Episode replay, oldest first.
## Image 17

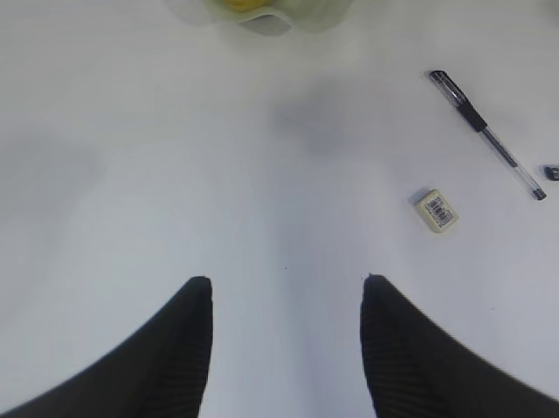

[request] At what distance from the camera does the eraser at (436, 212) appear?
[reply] 36.3cm
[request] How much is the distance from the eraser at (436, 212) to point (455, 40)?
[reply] 16.3cm
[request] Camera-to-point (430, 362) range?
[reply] 7.7cm
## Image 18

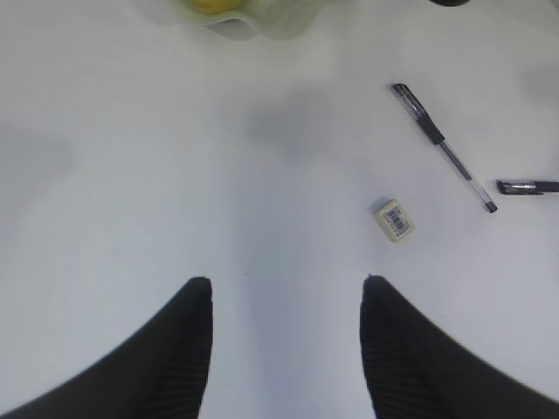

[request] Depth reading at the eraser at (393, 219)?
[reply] 37.1cm
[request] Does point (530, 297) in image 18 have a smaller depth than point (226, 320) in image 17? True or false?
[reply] false
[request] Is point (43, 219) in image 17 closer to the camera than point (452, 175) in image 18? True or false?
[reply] true
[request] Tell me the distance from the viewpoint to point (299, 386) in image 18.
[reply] 34.6cm
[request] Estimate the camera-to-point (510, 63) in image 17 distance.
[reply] 40.3cm
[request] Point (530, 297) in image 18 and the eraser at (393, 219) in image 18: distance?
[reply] 15.8cm
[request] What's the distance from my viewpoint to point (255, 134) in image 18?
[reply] 36.4cm
